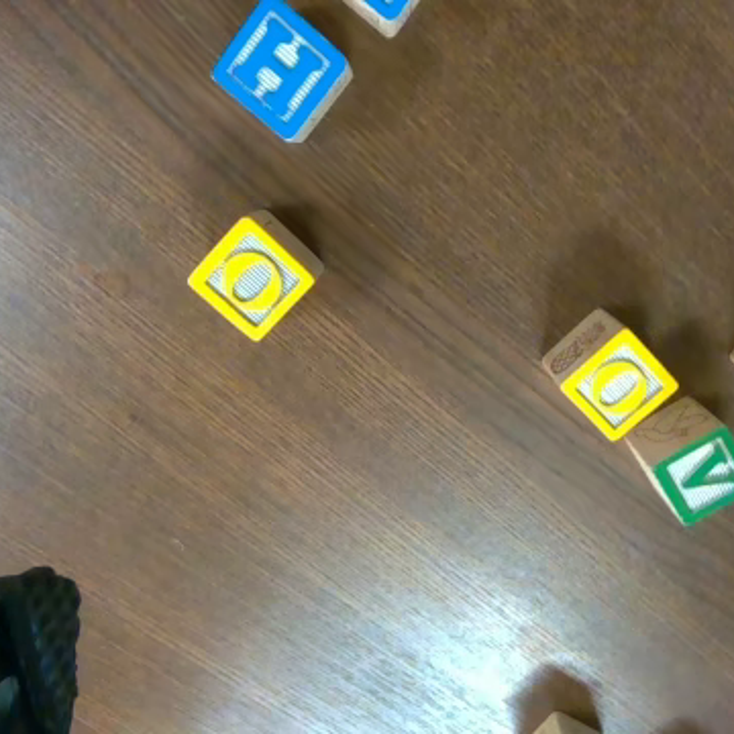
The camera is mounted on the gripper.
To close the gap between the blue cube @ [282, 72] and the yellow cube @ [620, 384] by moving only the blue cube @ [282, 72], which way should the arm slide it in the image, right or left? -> right
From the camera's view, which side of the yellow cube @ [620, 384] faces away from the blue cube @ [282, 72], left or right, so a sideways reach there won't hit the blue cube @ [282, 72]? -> right
